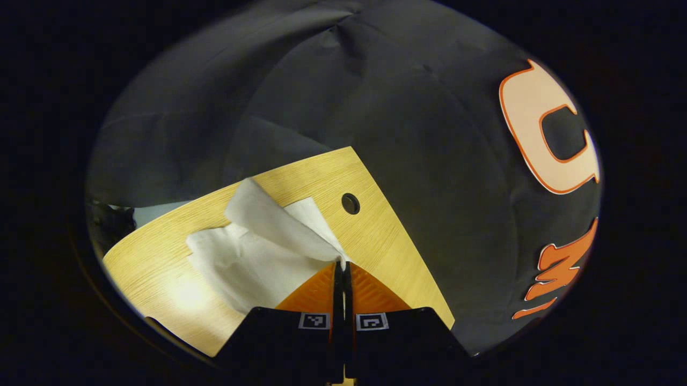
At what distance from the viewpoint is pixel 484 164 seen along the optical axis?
0.844 feet

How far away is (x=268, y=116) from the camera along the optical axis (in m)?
0.383

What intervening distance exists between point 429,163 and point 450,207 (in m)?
0.132

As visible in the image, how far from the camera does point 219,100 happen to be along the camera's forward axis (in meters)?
0.256

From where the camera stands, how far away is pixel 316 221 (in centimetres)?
32.4

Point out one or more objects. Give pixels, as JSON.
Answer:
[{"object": "cuff", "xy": [279, 222]}, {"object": "trousers", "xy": [252, 257]}, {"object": "table", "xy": [386, 252]}]

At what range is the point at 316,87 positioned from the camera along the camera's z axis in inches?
12.36

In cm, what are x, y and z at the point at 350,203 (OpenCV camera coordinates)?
(1.7, 2.0, 40.2)

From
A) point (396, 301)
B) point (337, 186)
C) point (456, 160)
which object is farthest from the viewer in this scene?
point (337, 186)

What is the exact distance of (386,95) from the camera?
11.93 inches

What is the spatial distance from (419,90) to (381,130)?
0.143m

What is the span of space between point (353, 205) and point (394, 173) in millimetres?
136

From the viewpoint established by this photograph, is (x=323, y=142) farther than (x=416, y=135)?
Yes

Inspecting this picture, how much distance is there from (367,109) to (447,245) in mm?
457

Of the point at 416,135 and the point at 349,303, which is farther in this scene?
the point at 416,135

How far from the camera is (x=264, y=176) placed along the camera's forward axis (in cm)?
29.5

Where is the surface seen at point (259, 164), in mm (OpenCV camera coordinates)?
(-264, -113, 489)

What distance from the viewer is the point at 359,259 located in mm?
356
